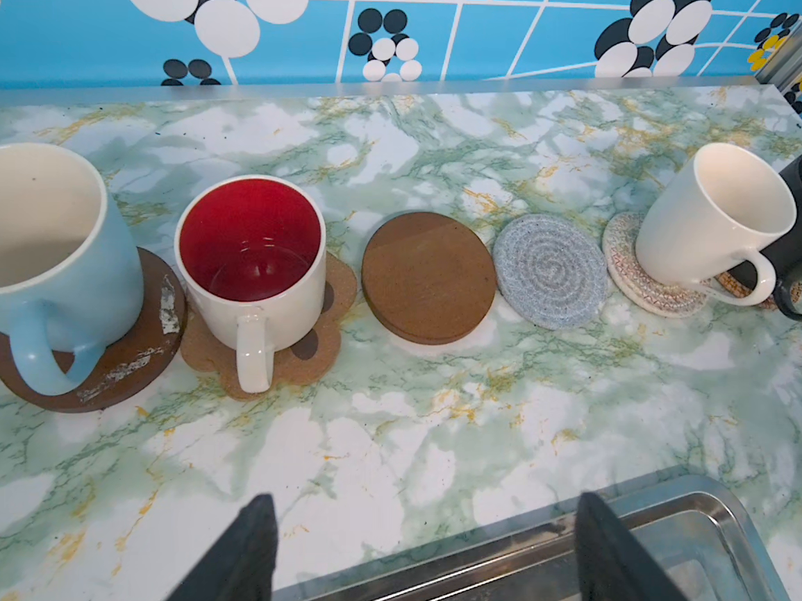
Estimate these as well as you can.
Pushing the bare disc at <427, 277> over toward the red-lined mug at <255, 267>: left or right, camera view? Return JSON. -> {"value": "left"}
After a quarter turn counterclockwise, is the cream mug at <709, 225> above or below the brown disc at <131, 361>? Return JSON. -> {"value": "above"}
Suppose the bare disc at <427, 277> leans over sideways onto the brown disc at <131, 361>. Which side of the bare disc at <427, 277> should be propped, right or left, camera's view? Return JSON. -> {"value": "left"}
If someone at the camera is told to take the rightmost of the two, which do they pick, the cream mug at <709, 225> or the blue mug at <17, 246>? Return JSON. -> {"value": "the cream mug"}
